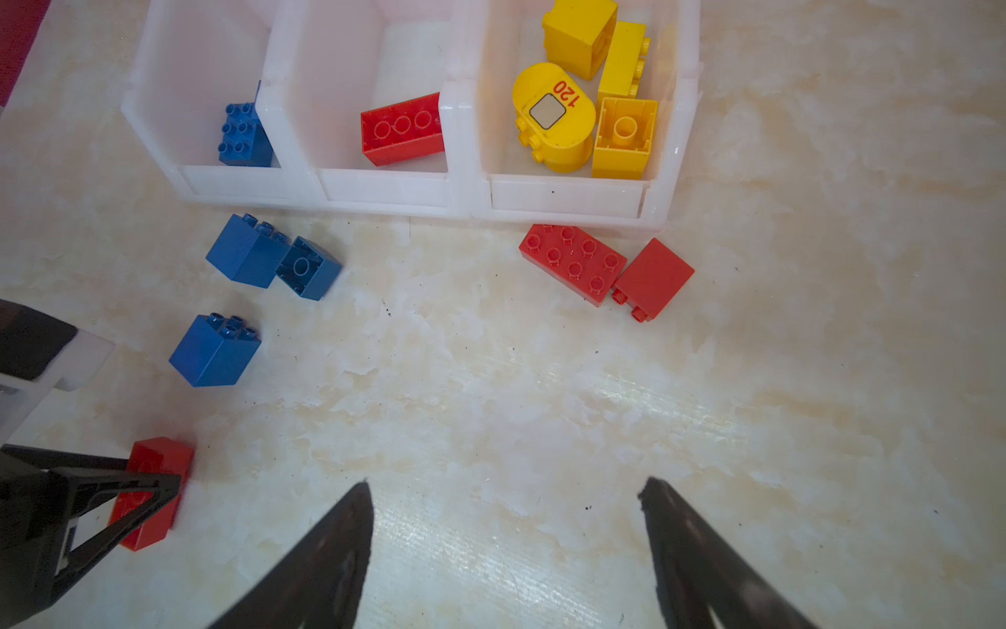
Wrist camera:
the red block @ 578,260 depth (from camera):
23 cm
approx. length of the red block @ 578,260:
6 cm
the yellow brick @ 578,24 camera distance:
23 cm
